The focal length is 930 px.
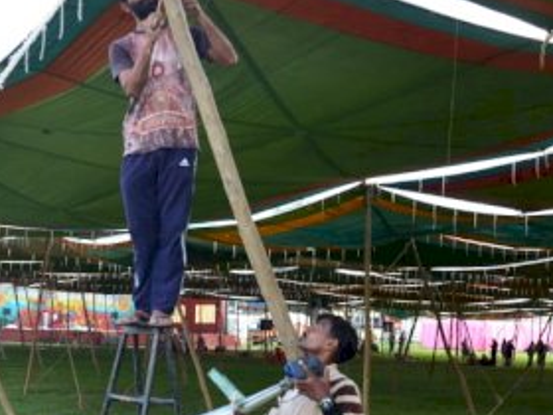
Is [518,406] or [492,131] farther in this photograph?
[518,406]

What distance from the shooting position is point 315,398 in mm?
3098

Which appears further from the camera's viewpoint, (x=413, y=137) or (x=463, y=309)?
(x=463, y=309)

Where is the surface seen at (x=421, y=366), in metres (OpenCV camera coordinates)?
(4.95, 5.49, 32.12)

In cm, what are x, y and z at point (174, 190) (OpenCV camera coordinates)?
(-40, -6, 362)

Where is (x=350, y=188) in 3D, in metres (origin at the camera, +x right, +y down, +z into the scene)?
(0.76, -0.18, 9.90)

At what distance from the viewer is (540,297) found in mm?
27311

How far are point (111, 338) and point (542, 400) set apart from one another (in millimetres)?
22320

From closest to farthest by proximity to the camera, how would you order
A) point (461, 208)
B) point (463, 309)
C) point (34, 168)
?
point (34, 168), point (461, 208), point (463, 309)

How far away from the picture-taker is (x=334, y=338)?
133 inches

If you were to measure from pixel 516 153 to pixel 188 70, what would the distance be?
4.78 m

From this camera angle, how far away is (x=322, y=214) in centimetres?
1135

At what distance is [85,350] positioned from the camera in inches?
1166

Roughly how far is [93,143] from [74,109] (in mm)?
837

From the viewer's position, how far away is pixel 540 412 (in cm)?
1509

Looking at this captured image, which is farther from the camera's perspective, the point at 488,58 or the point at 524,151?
the point at 524,151

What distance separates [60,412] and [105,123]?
6.50 m

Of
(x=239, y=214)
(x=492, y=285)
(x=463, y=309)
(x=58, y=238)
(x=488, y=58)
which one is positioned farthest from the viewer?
(x=463, y=309)

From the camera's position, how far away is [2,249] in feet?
54.9

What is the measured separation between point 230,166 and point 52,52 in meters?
2.30

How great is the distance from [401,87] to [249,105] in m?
1.03

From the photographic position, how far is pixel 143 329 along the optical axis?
354 centimetres

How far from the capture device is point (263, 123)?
6858 mm
